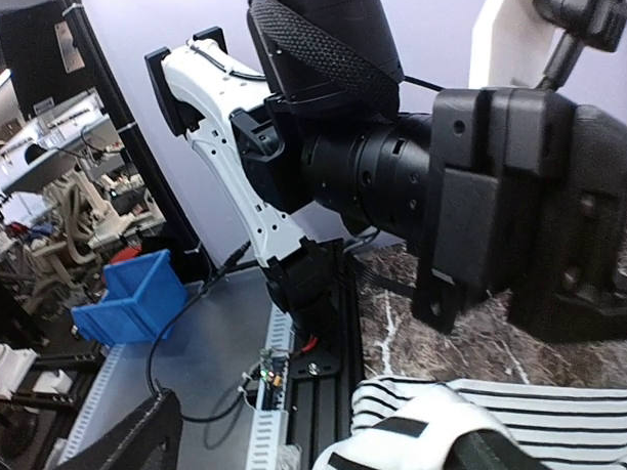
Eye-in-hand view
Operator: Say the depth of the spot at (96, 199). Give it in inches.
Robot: 41.8 inches
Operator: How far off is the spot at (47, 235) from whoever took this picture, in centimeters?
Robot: 199.3 centimeters
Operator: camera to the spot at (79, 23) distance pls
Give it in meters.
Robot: 0.432 meters
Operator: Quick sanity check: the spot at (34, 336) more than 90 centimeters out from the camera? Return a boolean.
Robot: true
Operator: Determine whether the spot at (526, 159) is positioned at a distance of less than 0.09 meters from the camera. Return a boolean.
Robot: true
